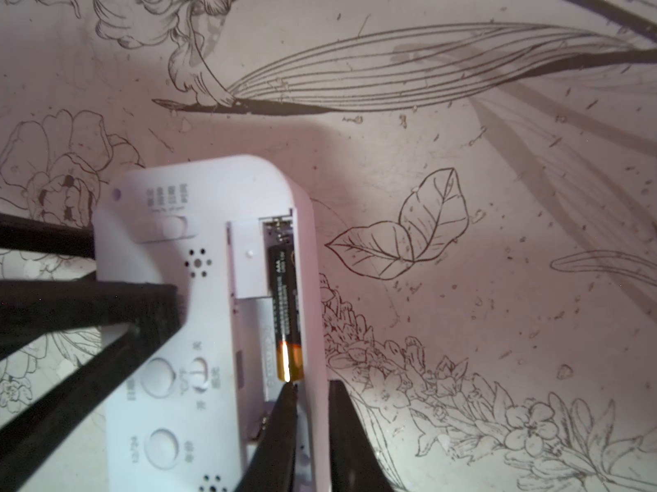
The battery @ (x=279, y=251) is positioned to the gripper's left.
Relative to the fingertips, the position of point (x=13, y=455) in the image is lower.
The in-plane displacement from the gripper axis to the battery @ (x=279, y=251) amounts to 1 centimeter to the left and 4 centimeters up.
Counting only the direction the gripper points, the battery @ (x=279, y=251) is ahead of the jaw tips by 2 centimeters.
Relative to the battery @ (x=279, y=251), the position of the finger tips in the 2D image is lower.
